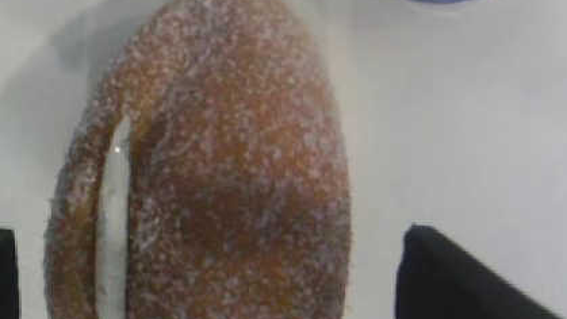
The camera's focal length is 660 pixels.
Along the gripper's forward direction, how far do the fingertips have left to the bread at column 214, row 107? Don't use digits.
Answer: fourteen millimetres
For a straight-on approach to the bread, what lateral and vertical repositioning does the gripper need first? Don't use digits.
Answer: one millimetre to the right, then twenty-seven millimetres up
